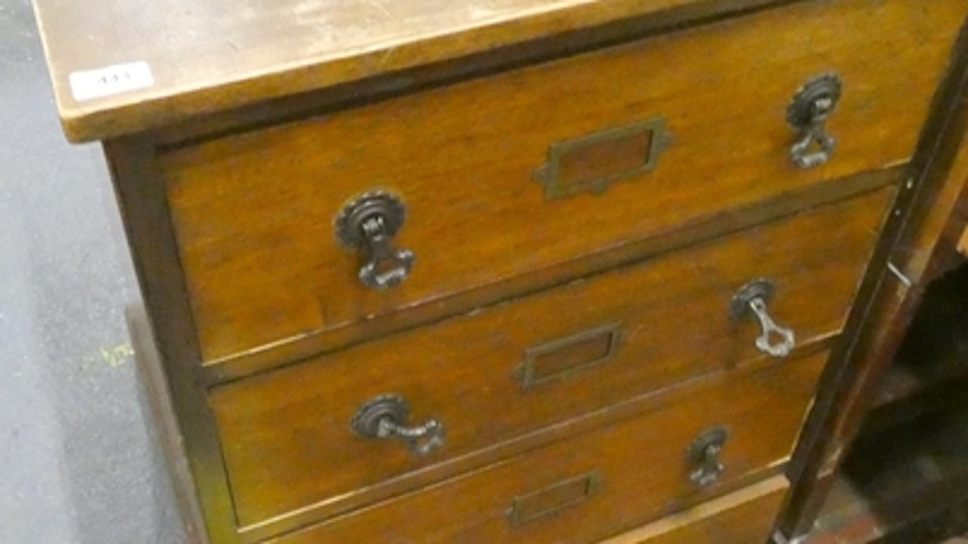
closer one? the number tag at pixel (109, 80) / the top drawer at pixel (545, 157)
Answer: number tag
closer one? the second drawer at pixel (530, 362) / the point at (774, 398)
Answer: second drawer at pixel (530, 362)
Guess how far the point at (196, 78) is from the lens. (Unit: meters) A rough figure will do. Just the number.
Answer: 0.77
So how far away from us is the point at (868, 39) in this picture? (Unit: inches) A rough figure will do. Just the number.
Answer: 37
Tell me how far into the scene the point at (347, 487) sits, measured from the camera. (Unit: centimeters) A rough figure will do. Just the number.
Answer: 103
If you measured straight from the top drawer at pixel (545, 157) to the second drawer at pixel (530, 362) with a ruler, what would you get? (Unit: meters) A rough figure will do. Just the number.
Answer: 0.17
